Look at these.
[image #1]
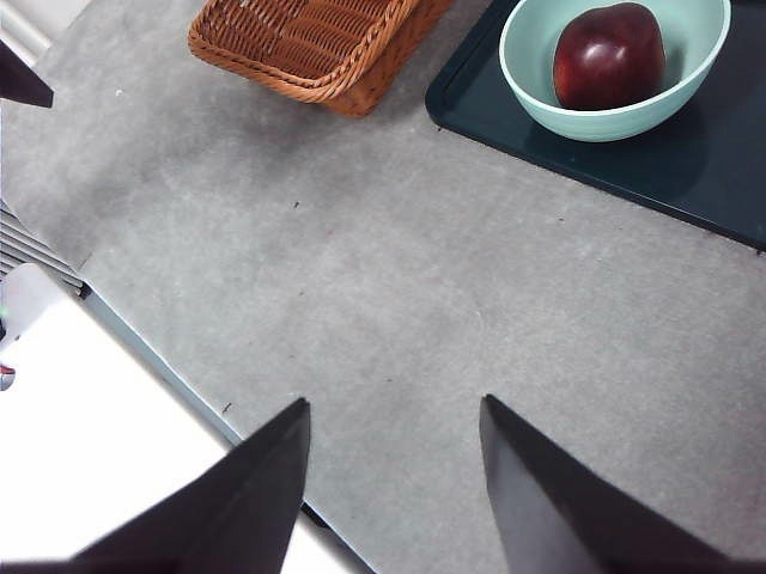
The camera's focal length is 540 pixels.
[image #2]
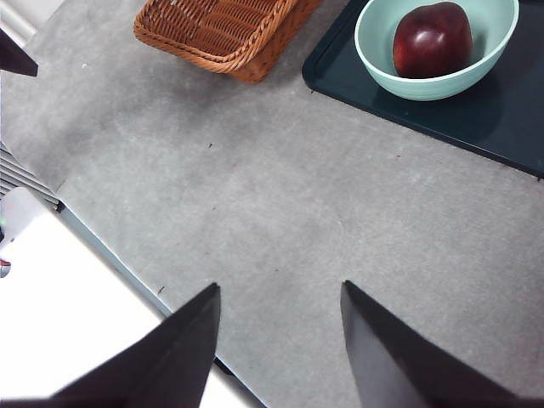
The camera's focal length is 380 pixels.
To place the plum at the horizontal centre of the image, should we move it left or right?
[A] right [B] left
B

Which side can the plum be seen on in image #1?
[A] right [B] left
A

